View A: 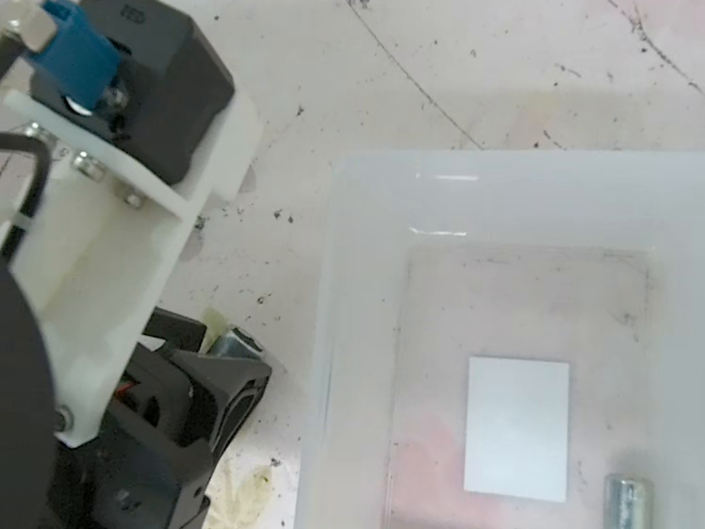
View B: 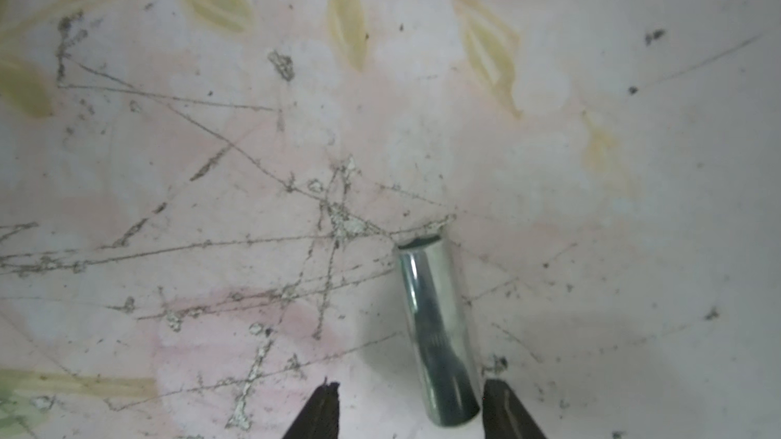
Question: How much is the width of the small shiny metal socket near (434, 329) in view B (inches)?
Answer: 0.7 in.

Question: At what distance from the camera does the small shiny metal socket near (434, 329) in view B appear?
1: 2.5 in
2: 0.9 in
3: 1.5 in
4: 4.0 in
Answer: 4

